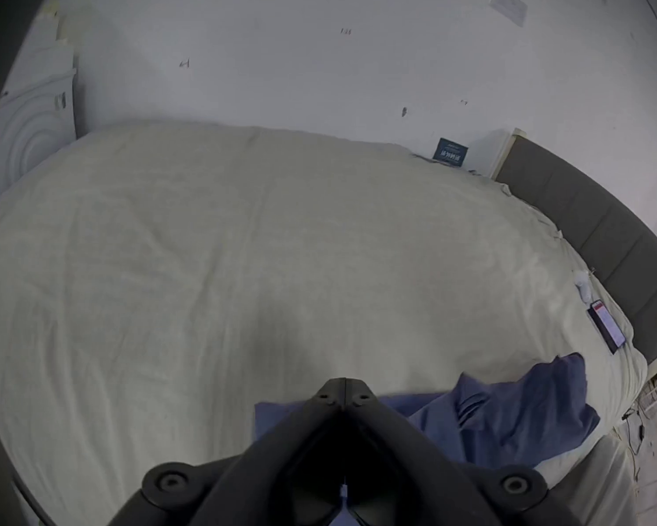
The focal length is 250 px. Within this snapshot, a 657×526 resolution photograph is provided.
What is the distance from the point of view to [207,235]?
13.44 inches

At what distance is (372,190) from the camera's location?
1.864 ft

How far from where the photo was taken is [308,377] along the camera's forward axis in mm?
228

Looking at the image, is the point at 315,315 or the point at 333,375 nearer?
the point at 333,375

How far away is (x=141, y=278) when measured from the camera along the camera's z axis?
0.26m

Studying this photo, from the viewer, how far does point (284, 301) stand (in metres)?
0.29

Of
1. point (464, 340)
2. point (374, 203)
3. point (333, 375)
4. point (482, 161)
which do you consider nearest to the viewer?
point (333, 375)

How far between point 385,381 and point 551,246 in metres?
0.81

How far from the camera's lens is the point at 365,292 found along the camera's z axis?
0.33m

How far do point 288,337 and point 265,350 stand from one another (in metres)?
0.03

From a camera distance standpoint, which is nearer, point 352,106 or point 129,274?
point 129,274

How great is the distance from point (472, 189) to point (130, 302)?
1006 millimetres

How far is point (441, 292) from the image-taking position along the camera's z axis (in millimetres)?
357

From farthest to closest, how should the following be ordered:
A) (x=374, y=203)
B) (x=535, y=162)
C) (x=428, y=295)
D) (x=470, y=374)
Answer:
(x=535, y=162) > (x=374, y=203) > (x=428, y=295) > (x=470, y=374)

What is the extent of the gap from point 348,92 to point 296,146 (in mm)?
431

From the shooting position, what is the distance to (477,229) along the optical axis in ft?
1.80

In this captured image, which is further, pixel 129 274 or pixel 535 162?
pixel 535 162

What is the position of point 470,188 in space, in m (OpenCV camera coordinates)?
(0.517, -0.279, 0.796)

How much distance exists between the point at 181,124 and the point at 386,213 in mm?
899

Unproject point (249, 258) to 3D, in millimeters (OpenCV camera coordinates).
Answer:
(-107, -7, 327)

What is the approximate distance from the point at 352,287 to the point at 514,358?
0.28 metres

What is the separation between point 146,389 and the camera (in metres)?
0.17

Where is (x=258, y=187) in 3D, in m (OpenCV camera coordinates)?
(-0.140, -0.149, 0.470)
